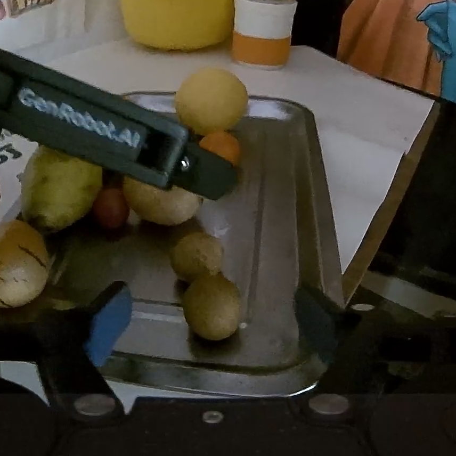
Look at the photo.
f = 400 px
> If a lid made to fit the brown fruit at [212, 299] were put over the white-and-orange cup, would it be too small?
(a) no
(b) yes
b
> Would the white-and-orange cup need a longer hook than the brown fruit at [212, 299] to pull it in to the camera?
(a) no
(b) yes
b
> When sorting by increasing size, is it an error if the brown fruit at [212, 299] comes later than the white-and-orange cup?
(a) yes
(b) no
a
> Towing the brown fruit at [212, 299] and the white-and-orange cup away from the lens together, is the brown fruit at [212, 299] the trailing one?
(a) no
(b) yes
b
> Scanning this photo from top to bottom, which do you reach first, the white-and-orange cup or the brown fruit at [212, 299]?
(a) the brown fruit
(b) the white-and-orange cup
b
